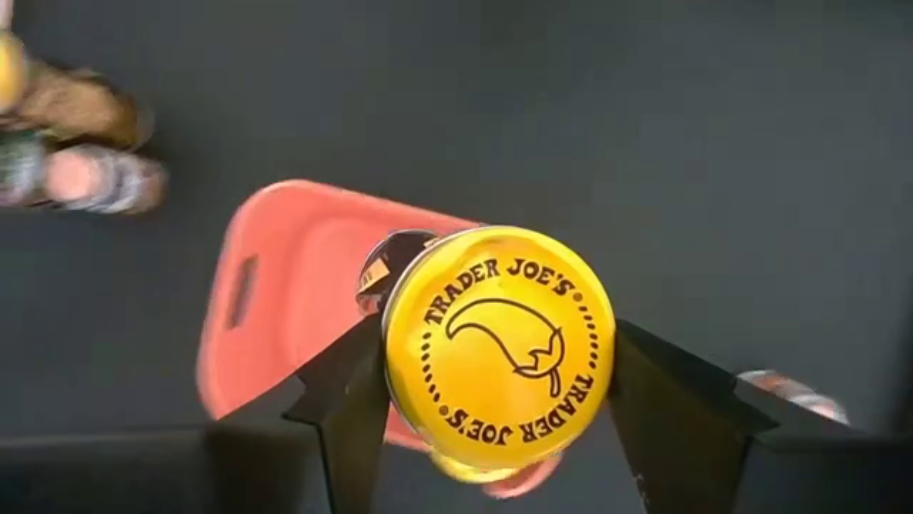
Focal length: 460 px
0.02 m wide hole, the bright yellow lid located at column 500, row 320 pass or not
(yes/no) No.
